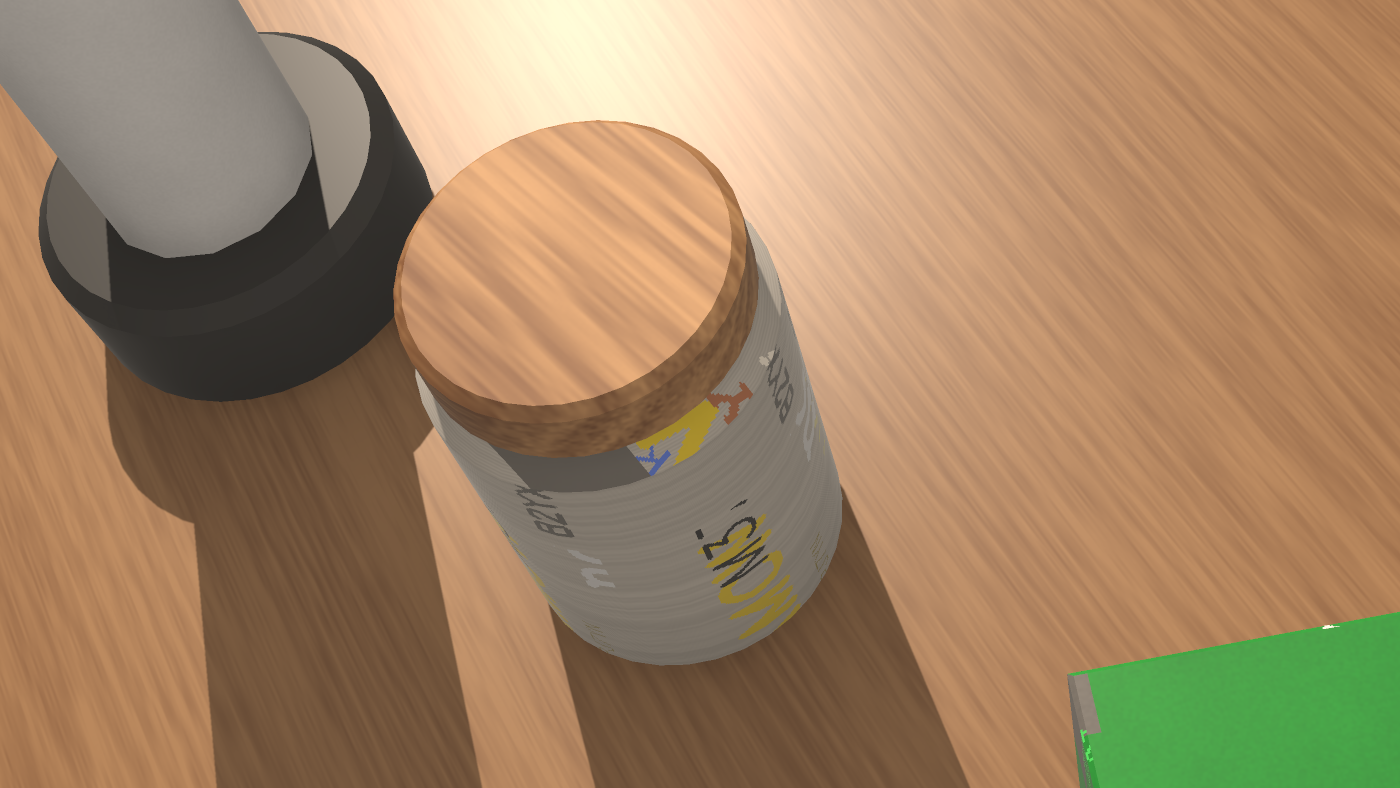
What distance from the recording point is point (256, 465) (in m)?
0.422

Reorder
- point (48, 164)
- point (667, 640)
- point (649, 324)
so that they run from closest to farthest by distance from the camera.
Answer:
point (649, 324), point (667, 640), point (48, 164)

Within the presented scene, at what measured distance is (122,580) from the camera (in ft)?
1.357

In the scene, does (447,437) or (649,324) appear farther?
(447,437)

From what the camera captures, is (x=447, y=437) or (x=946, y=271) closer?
(x=447, y=437)

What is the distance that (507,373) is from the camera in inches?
11.83

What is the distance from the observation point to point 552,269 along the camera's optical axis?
0.309 meters

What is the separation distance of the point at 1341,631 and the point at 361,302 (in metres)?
0.227

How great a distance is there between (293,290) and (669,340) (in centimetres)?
13.3

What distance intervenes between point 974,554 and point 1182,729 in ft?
0.369

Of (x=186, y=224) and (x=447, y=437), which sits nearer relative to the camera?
(x=447, y=437)

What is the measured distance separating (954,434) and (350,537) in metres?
0.128

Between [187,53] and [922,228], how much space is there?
156mm

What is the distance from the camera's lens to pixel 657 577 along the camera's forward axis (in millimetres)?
338

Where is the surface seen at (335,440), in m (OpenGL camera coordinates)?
(-0.079, -0.010, -0.421)

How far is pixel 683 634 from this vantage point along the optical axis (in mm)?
358

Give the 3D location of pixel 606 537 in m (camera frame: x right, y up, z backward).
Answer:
(-0.016, -0.024, -0.324)

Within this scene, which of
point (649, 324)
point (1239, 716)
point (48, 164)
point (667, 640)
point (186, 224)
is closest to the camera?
point (1239, 716)

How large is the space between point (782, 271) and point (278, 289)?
107mm

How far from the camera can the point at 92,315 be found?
1.349 feet

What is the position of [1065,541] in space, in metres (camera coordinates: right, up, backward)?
(0.070, -0.028, -0.374)

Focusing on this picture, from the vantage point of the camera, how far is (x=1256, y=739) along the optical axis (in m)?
0.262

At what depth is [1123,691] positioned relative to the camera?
0.270 m
